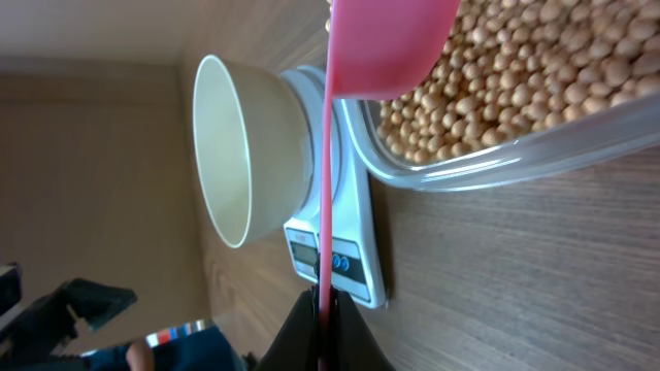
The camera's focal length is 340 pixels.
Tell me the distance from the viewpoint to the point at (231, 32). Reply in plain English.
Somewhere near 53.3 centimetres.
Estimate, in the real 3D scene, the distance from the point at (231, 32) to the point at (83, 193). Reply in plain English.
Estimated: 67.0 centimetres.
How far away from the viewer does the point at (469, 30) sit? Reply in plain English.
That's 15.0 centimetres.
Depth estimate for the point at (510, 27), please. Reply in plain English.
13.5 centimetres, roughly.
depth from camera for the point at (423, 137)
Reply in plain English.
I'd estimate 16.2 centimetres.
